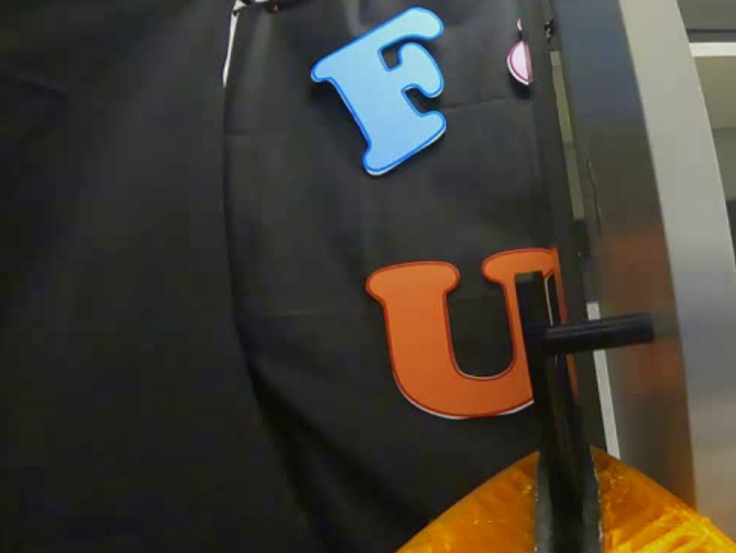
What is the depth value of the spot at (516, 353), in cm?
63.8 cm
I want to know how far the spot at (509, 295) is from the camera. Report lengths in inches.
24.9 in
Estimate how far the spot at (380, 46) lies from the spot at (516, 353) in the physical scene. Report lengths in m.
0.564 m
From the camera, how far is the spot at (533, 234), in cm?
62.0 cm
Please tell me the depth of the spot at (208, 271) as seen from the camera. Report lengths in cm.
75.8 cm
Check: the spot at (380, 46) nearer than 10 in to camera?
No
